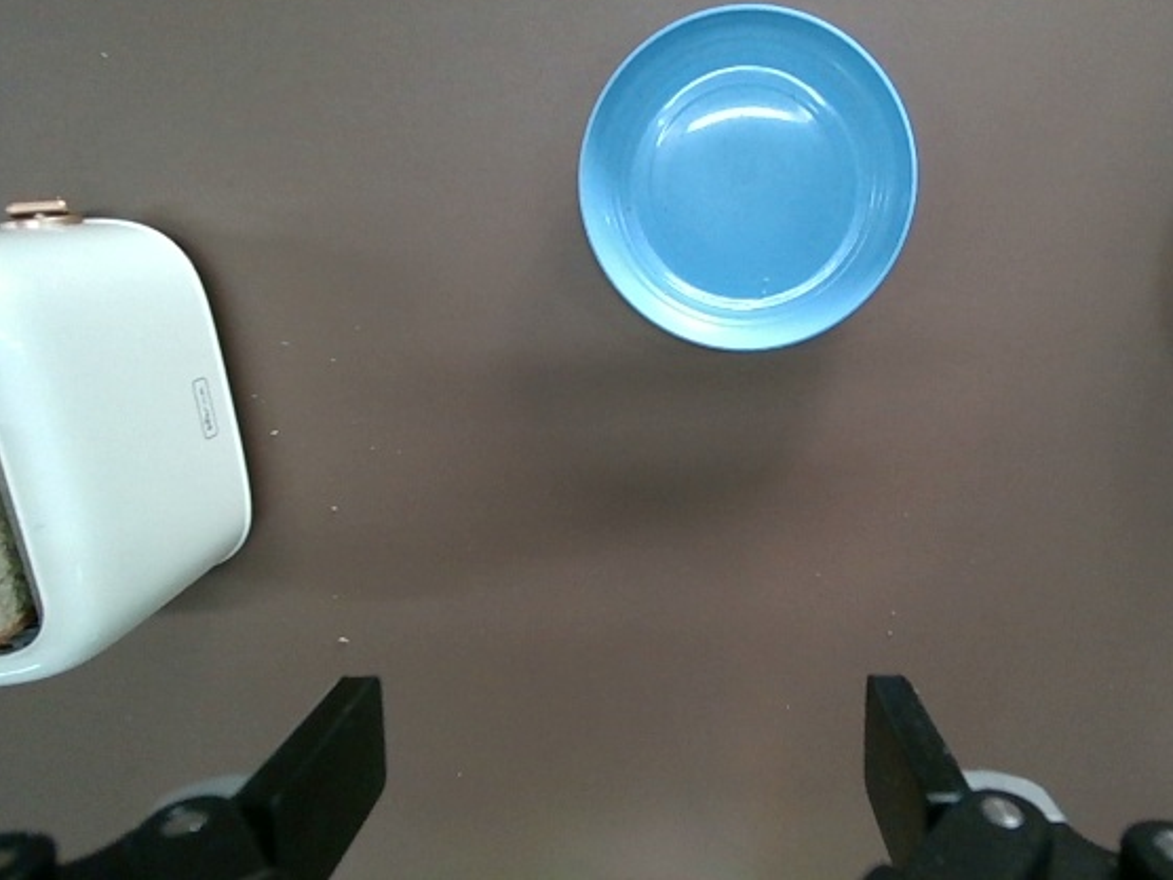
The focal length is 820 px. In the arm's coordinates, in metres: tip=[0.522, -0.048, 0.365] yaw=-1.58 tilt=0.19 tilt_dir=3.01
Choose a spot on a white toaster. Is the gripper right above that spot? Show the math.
White toaster: at (127, 494)
Where the gripper would land: (675, 329)
Gap right in the image ≈ -0.287 m
Gap up in the image ≈ -0.061 m
Image right, in the arm's axes = (cos(yaw), sin(yaw)) = (cos(-1.58), sin(-1.58)) = (-0.009, -1.000)
Image up, in the arm's axes = (-sin(yaw), cos(yaw)) = (1.000, -0.009)
Move = gap right × image right + gap up × image up = -0.287 × (-0.009, -1.000) + (-0.061) × (1.000, -0.009) = (-0.058, 0.288) m
New position = tip + move = (0.522, -0.048) + (-0.058, 0.288) = (0.464, 0.240) m
Distance to move = √((-0.058)² + 0.288²) = 0.294 m
Lined up (within 0.02 m)? 0.294 ≥ 0.02, so no
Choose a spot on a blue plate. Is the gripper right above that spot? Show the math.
Blue plate: at (750, 150)
Where the gripper would land: (675, 329)
Gap right in the image ≈ 0.047 m
Gap up in the image ≈ 0.104 m
Image right, in the arm's axes = (cos(yaw), sin(yaw)) = (cos(-1.58), sin(-1.58)) = (-0.009, -1.000)
Image up, in the arm's axes = (-sin(yaw), cos(yaw)) = (1.000, -0.009)
Move = gap right × image right + gap up × image up = 0.047 × (-0.009, -1.000) + 0.104 × (1.000, -0.009) = (0.104, -0.048) m
New position = tip + move = (0.522, -0.048) + (0.104, -0.048) = (0.626, -0.096) m
Distance to move = √(0.104² + (-0.048)²) = 0.115 m
Lined up (within 0.02 m)? 0.115 ≥ 0.02, so no
